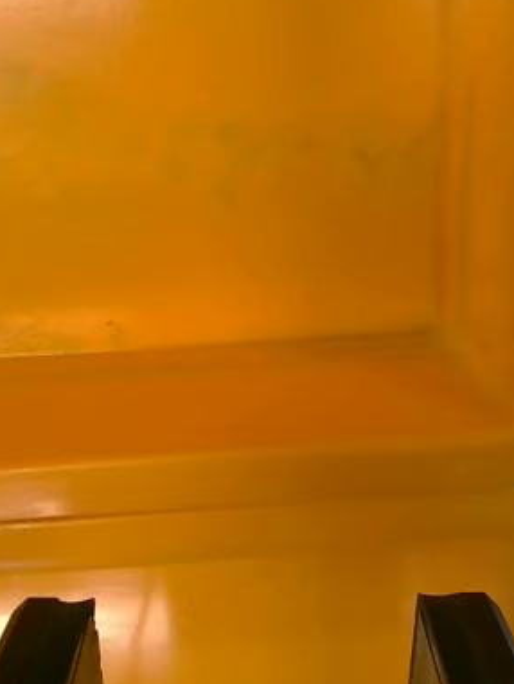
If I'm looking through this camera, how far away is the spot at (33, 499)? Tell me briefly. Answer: Approximately 7.0 inches.
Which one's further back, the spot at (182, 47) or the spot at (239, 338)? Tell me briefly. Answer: Probably the spot at (239, 338).
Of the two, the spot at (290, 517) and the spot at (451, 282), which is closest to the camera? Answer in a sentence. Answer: Pretty sure it's the spot at (290, 517).
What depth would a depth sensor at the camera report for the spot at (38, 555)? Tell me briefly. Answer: About 7.2 inches from the camera.
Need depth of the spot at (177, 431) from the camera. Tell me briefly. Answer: Roughly 7.3 inches from the viewpoint.
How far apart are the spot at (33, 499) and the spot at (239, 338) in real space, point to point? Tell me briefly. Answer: Close to 3.3 inches.
